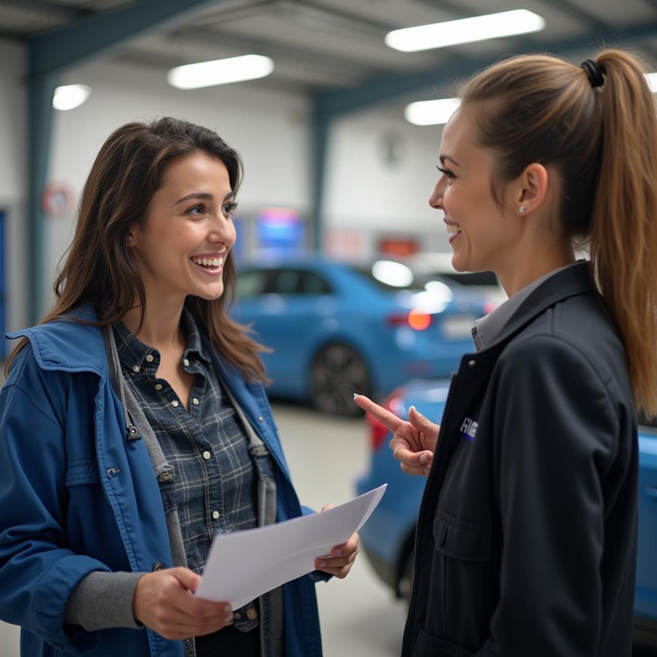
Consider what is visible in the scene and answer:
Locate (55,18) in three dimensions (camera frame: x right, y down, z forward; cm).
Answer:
(-346, -392, 966)

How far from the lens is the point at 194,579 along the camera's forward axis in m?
1.25

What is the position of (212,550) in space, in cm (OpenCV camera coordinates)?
(-17, 33, 112)

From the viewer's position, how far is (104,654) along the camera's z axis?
145cm

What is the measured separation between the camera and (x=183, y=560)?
155 cm

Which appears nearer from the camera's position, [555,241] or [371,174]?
[555,241]

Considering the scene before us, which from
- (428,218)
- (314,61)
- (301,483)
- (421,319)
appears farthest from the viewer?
(428,218)

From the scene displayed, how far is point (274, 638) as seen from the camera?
174cm

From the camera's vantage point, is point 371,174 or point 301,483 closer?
point 301,483

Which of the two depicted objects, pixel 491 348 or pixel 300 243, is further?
pixel 300 243

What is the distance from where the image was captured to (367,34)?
1081cm

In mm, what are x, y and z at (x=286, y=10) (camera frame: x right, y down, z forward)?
(-522, -3946, 9477)

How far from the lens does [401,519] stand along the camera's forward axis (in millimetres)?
3029

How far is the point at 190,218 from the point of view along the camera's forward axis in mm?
1741

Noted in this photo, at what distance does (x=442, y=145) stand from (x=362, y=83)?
1322 cm

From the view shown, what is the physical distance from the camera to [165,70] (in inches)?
485

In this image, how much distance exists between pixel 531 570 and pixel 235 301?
4.39 ft

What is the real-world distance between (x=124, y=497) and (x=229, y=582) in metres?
0.32

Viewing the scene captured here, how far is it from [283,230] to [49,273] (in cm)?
487

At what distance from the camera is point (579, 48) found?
10820 millimetres

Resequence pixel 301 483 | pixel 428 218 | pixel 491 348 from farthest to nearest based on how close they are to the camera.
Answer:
pixel 428 218 > pixel 301 483 > pixel 491 348

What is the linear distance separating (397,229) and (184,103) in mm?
5949

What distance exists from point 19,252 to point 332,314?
18.6 feet
